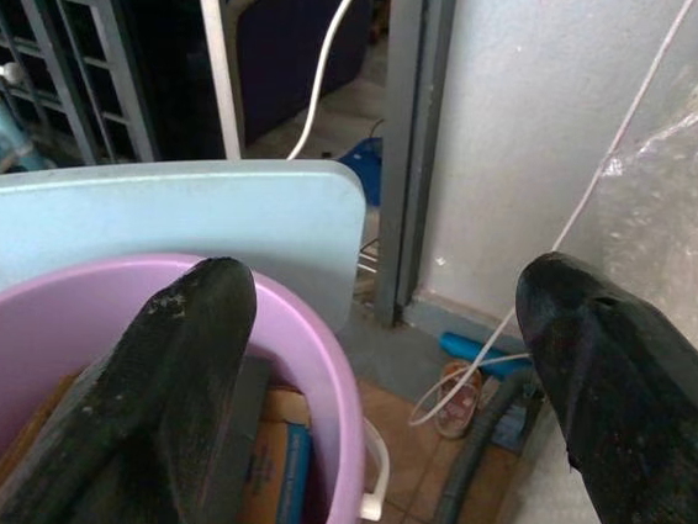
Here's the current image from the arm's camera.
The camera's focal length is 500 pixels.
range offset the spot at 521,414 behind the spot at 639,176 (centimetres)	70
the spot at 597,27 depth value (centimetres)	61
the spot at 639,176–the spot at 453,271 distance (centimetres)	79
distance the spot at 463,101 to the spot at 597,27 (centimetres)	21
the spot at 4,238 / the spot at 521,414 distance (centimetres)	81
depth reading for the spot at 463,101 (centimetres)	76
